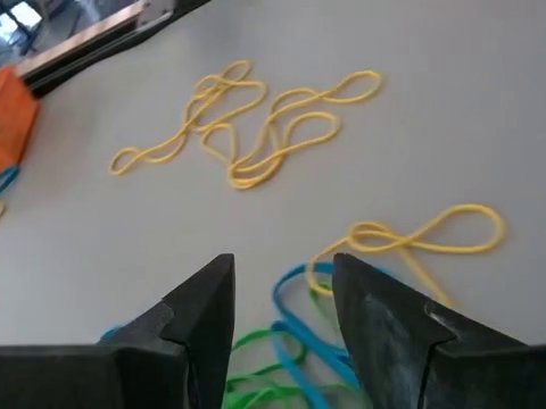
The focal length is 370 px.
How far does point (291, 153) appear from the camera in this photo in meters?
0.256

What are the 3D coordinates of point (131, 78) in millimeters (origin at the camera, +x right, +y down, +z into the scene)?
(-165, -147, 419)

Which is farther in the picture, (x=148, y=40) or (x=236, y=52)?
(x=148, y=40)

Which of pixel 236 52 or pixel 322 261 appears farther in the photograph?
pixel 236 52

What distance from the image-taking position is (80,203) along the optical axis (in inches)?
12.34

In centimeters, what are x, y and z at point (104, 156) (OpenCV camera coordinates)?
(-16.4, -4.7, 34.6)

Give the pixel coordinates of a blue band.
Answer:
[305, 327]

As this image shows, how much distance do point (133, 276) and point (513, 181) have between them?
0.748 ft

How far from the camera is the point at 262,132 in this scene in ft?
0.911

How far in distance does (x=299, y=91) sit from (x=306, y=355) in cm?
19.9

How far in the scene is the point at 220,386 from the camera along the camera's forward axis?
8.3 centimetres

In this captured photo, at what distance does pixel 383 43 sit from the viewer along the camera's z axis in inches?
11.46

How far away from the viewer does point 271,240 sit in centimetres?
22.0

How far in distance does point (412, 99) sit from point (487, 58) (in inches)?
2.09

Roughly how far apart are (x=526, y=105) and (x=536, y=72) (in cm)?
2.7

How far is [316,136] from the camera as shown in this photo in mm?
257

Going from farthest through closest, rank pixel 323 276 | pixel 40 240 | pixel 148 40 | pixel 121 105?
pixel 148 40 → pixel 121 105 → pixel 40 240 → pixel 323 276

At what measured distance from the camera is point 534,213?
0.584ft
